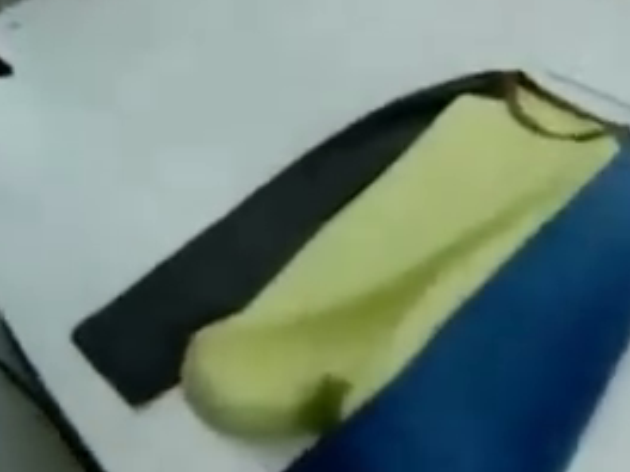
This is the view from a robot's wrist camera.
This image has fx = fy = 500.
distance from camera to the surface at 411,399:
21.2 cm.
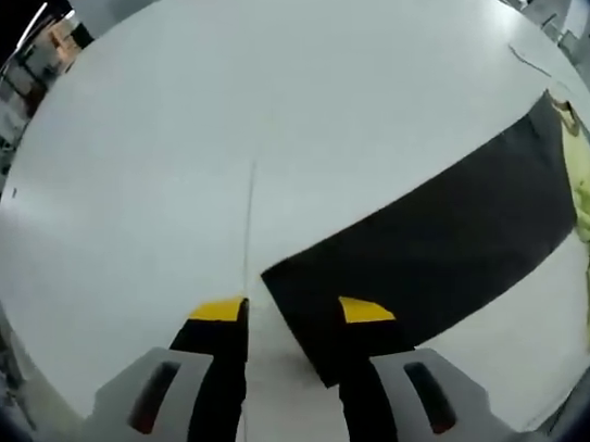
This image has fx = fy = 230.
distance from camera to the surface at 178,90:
20.4 cm.
